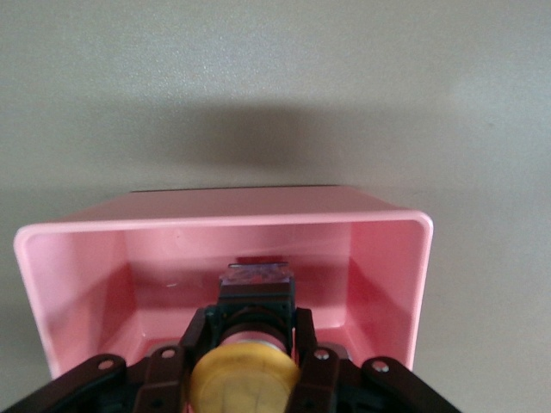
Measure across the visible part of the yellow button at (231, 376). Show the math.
True span ≈ 3.5 cm
Endpoints: (190, 376), (298, 376)
Span in pixels = 298 − 190 = 108 px
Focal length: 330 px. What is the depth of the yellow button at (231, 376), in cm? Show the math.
Distance = focal length × true span / span in pixels = 330 × 3.5 / 108 = 10.7 cm
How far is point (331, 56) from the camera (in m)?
0.17
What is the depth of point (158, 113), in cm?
16.7
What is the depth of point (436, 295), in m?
0.21
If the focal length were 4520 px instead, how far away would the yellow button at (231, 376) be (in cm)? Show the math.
Distance = focal length × true span / span in pixels = 4520 × 3.5 / 108 = 146.5 cm
